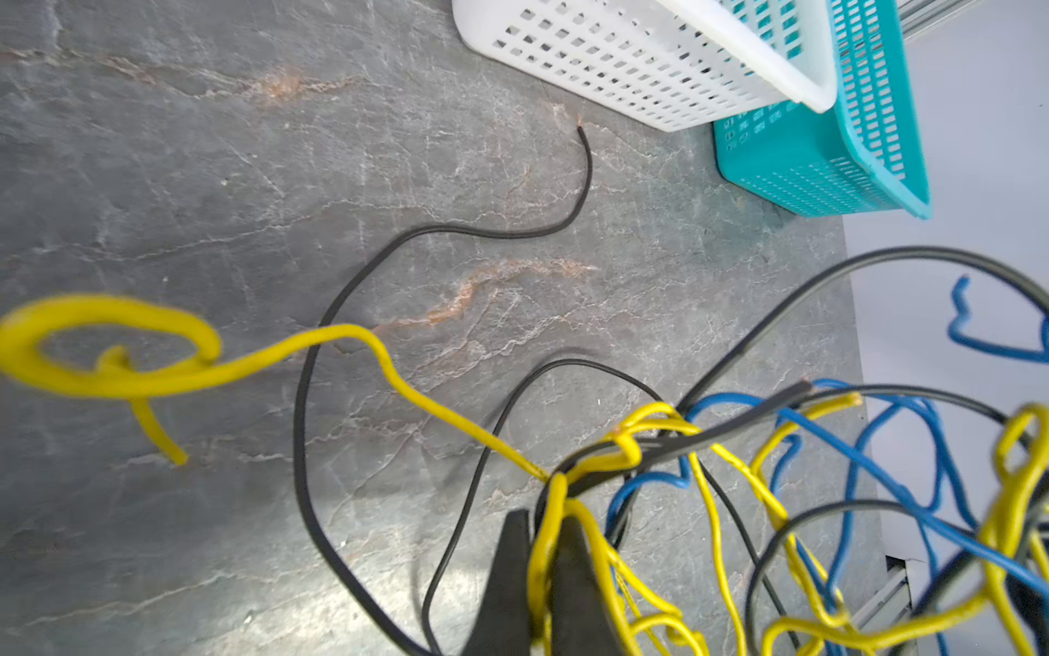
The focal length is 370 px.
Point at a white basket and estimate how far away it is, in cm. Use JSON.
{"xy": [664, 60], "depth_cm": 20.1}
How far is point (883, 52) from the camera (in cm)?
41.6
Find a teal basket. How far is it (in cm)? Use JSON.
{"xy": [843, 160], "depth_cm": 27.9}
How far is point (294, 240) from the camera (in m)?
0.152
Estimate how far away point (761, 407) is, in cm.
9.5
